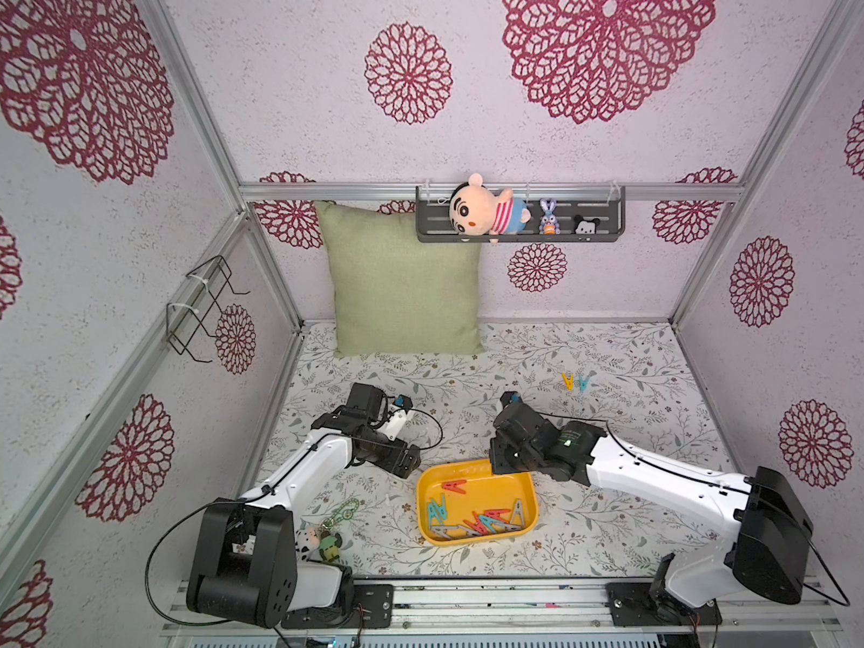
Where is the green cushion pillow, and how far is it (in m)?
(432, 287), 1.001 m
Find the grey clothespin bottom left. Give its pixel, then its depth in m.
(440, 530), 0.836 m
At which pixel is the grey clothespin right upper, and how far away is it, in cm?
(518, 503), 87.1 cm
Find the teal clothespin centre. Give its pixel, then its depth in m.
(487, 523), 0.845 m
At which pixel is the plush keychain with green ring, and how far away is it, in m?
(330, 541), 0.820 m
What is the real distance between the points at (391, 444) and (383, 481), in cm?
17.3
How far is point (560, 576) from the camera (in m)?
0.792
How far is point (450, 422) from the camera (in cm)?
101.9
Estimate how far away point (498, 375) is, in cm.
111.6
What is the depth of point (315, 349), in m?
1.178
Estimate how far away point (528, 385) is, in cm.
109.6
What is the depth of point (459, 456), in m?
0.963
